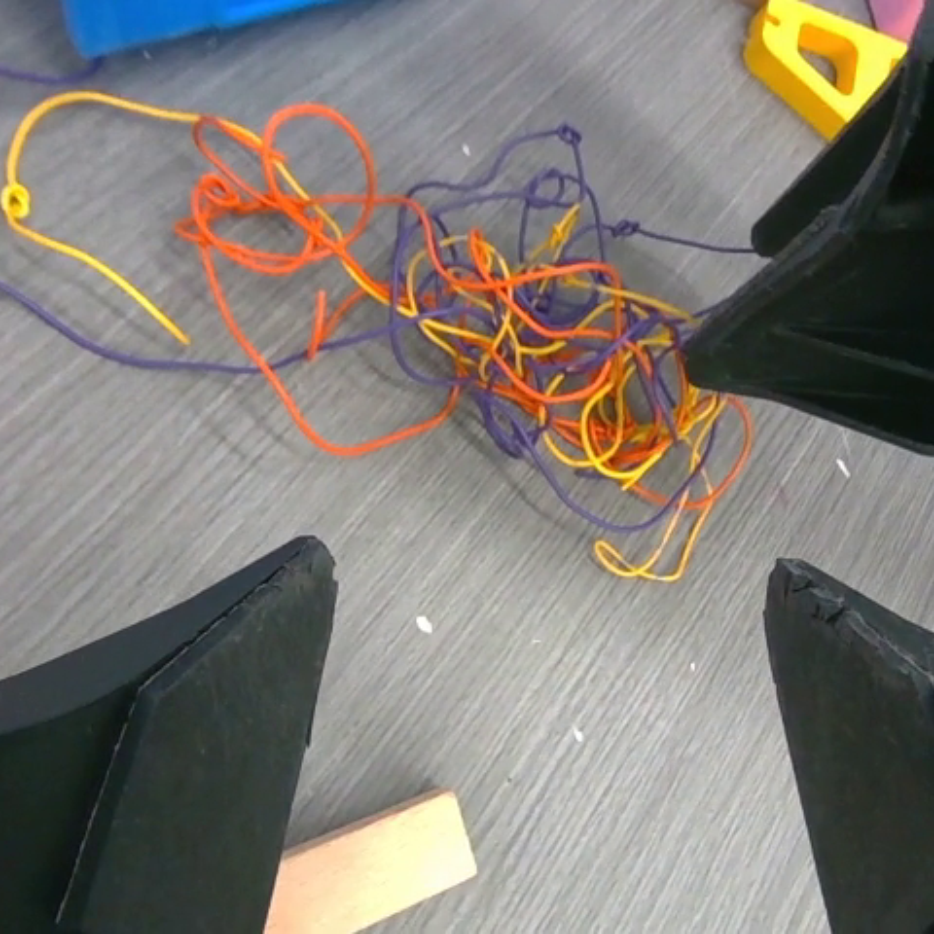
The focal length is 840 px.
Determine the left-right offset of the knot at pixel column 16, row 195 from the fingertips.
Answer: 15.5 centimeters left
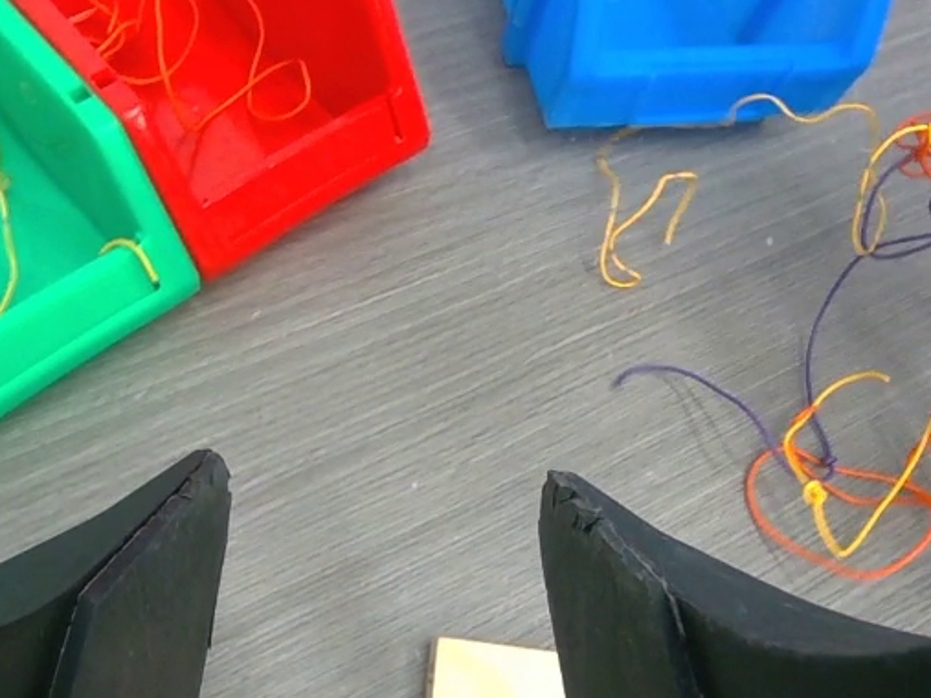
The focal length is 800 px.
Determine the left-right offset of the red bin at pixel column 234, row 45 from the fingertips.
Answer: 7.5 centimeters left
